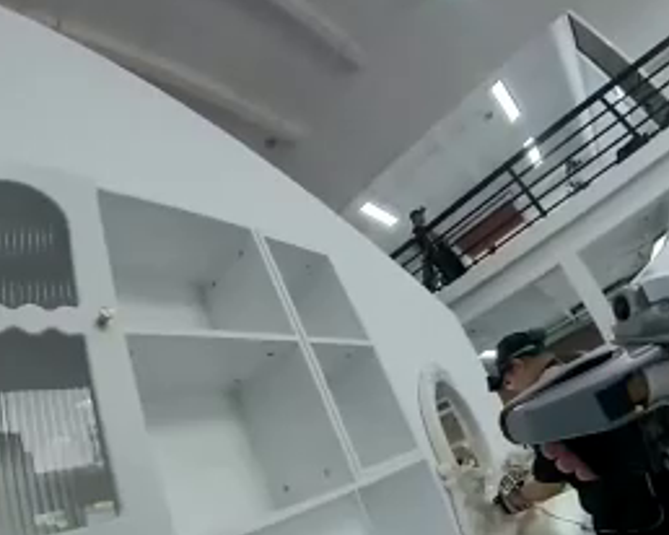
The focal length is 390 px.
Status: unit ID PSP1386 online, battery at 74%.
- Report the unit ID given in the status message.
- PSP1386
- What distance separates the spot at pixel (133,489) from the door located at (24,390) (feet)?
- 0.6 feet.
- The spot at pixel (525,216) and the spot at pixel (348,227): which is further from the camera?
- The spot at pixel (525,216).
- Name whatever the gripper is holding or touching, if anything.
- Nothing that can be seen.
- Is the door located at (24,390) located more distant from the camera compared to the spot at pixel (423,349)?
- No.
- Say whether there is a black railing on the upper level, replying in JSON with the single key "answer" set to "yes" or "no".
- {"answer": "yes"}
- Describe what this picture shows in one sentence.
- A tilted indoor view shows a white cabinet with empty open shelves and ribbed-glass panels, a person in a dark cap and top at the right, and an upper level with a black railing.
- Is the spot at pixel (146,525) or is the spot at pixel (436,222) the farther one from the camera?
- The spot at pixel (436,222).
